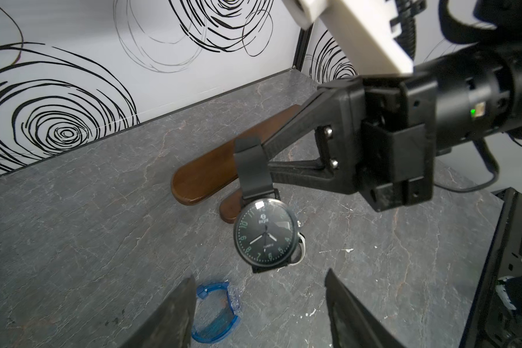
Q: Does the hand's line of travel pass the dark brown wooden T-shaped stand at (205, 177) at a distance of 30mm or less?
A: no
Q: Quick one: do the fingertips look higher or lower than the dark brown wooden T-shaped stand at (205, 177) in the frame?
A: lower
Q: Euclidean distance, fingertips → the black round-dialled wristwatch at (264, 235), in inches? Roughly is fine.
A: 1in
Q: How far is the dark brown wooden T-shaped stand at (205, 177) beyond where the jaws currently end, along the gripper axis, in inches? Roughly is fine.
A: 6in
